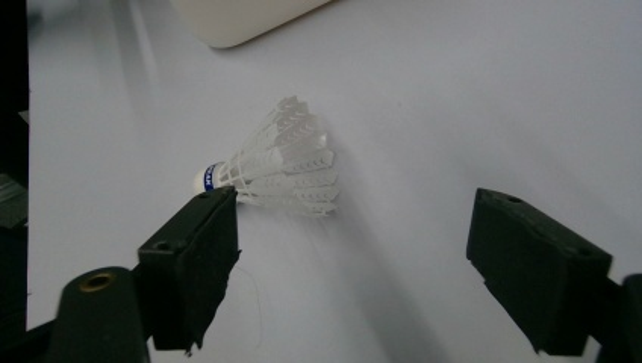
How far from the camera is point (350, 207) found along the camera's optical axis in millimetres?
184

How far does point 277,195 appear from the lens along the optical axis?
0.154 metres

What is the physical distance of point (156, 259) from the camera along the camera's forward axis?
65 mm

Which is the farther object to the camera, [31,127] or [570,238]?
[31,127]

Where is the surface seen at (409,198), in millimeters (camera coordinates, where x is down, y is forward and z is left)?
(10, 179, -48)

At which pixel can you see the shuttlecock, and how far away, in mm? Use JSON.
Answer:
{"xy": [280, 162], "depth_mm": 141}

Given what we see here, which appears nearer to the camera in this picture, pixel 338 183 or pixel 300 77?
pixel 338 183

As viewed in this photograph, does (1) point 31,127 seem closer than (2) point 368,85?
No

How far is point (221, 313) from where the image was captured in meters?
0.169

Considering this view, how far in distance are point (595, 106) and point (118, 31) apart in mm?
398

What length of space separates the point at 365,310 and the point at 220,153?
0.137 m

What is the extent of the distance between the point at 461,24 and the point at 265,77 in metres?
0.149

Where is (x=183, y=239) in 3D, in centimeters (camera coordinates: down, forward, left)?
(1.2, 7.0, 2.9)

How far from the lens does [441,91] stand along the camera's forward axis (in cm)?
21.2

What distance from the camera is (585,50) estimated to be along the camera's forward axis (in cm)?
20.6

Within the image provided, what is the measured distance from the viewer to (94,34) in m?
0.331

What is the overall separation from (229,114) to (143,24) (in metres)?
0.172

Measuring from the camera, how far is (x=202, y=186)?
0.180m
